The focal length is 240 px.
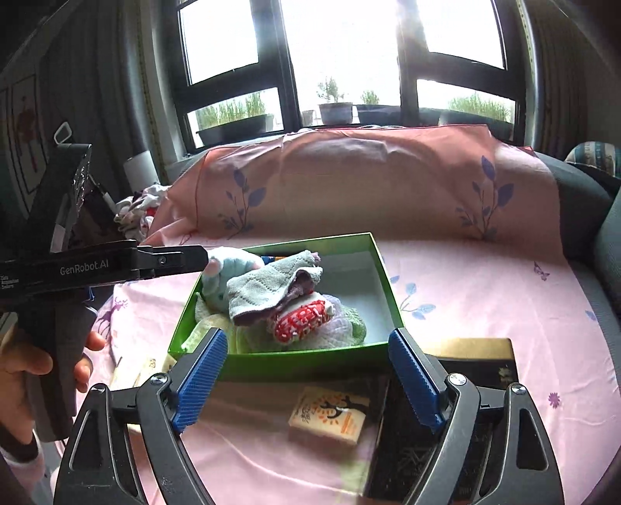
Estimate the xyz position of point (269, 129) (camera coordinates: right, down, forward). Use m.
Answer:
(-0.211, -0.740, 1.138)

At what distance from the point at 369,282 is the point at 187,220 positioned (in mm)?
528

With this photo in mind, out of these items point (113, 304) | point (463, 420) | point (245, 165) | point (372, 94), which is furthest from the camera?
point (372, 94)

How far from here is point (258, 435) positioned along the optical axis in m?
0.215

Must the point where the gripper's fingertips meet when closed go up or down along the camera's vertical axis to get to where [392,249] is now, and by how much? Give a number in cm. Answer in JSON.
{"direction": "up", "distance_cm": 6.8}

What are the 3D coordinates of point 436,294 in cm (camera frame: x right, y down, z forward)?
(20.3, 4.5, 34.1)

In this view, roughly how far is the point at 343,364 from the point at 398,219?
1.199ft

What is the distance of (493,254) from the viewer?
1.287 ft

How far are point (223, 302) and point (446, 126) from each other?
0.578 m

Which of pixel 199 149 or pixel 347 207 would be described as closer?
pixel 347 207

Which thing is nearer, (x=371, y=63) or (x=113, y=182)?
(x=371, y=63)

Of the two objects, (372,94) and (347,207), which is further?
(372,94)

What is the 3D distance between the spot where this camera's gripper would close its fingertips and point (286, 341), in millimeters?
112

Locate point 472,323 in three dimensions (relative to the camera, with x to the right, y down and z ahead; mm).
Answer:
(239, 84, 283)

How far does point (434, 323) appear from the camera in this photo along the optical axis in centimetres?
30.0

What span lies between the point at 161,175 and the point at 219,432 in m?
1.420

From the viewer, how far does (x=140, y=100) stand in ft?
2.752

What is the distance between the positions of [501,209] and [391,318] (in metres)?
0.395

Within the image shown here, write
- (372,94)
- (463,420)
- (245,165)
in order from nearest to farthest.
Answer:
(463,420)
(245,165)
(372,94)

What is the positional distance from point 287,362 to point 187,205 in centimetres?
57.8

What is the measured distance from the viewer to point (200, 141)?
1222 millimetres

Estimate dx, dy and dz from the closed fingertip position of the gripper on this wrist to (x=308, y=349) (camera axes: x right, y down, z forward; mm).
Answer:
(-1, 55, 123)

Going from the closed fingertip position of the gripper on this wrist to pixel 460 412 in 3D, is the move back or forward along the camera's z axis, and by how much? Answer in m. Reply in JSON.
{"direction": "back", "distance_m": 0.075}

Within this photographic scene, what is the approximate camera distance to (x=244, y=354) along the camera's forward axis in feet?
0.748

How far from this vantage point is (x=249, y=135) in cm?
116.4

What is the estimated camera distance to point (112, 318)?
0.356 meters

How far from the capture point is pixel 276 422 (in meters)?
0.228
